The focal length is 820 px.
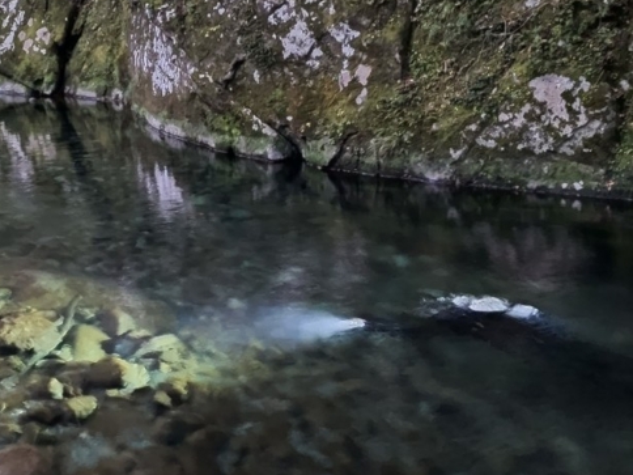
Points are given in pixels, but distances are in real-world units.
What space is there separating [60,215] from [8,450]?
5.25 meters

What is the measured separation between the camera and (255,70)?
11535mm

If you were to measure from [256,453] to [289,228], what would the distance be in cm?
443

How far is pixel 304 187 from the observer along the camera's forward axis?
413 inches

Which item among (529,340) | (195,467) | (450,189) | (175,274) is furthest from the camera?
(450,189)

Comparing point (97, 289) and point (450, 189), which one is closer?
point (97, 289)

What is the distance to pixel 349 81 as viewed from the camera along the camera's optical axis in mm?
10801

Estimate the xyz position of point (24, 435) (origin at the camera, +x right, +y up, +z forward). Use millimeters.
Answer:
(-1655, -1119, 4494)

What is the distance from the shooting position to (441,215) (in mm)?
9191

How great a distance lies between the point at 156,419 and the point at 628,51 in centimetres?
705

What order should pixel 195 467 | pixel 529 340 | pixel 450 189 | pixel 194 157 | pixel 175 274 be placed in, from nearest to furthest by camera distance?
1. pixel 195 467
2. pixel 529 340
3. pixel 175 274
4. pixel 450 189
5. pixel 194 157

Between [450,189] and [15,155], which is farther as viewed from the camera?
[15,155]

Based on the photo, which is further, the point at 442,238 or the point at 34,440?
the point at 442,238

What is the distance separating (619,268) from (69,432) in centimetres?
503

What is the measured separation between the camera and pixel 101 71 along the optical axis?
1909 cm

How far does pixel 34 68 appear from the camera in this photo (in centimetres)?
1985

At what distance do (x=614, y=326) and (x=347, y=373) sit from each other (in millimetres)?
2182

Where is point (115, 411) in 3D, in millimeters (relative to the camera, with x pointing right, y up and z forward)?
(-1202, -1038, 4801)

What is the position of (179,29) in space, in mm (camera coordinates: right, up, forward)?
(-2164, 3285, 12672)

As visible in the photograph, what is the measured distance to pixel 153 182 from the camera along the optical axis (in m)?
10.8

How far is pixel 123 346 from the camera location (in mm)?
5714

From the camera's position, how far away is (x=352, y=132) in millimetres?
10846

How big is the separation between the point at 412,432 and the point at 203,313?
2.18 meters
